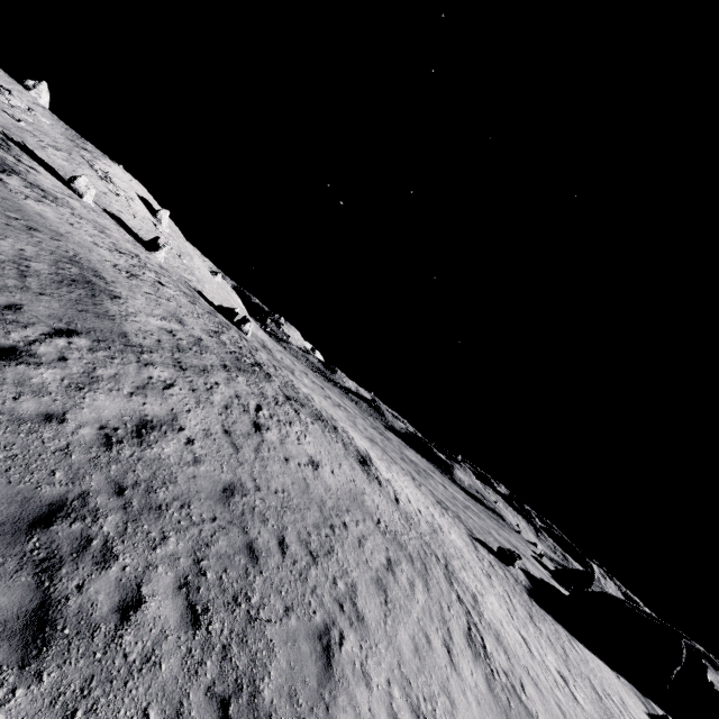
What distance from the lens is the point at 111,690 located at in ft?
14.7

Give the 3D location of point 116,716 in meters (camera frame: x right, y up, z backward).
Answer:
(-2.92, -4.28, -4.31)

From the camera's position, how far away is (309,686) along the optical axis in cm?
643

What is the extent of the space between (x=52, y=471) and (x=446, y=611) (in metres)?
13.7

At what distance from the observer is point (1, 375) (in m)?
7.23

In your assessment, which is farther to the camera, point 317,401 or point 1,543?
point 317,401

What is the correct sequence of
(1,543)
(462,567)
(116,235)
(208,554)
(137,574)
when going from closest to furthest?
(1,543), (137,574), (208,554), (462,567), (116,235)

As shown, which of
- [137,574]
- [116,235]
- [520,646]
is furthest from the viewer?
[116,235]

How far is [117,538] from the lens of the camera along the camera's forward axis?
243 inches

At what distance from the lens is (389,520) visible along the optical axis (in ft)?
55.3

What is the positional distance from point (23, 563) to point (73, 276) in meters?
11.7

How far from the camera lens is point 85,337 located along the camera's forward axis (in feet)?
33.9

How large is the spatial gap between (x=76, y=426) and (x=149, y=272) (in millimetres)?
21790

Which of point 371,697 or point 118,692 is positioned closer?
point 118,692

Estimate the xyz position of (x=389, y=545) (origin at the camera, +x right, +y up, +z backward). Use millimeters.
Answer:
(1194, -7459, -14422)

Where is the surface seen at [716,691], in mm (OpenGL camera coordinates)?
(41455, -38582, -41781)

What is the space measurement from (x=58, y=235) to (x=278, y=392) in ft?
42.0

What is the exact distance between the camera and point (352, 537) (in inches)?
491

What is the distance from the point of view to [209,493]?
28.7ft

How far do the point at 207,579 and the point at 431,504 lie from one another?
1118 inches

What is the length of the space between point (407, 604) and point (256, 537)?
6114 millimetres

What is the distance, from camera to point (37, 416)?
7.10 m
